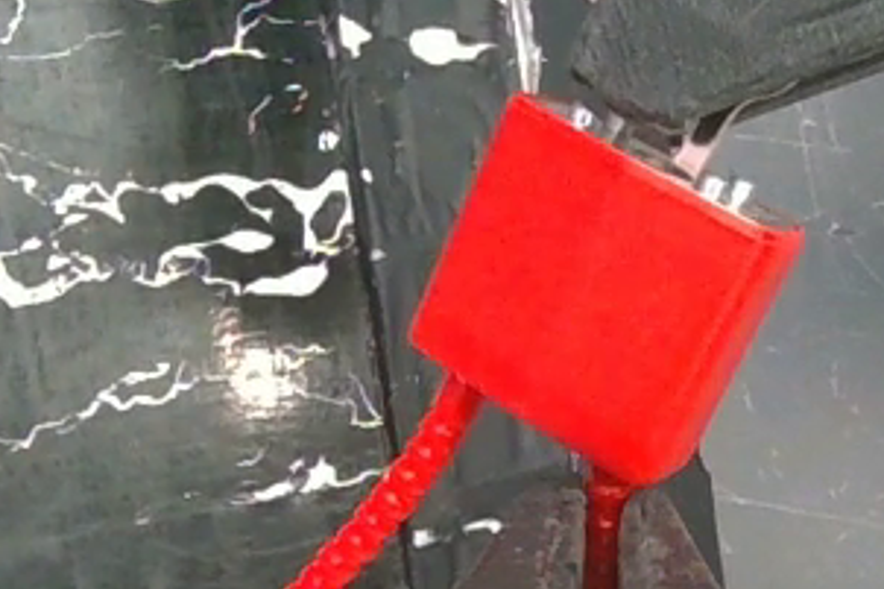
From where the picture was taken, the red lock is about 12.8cm away.
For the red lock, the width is 3.2cm.
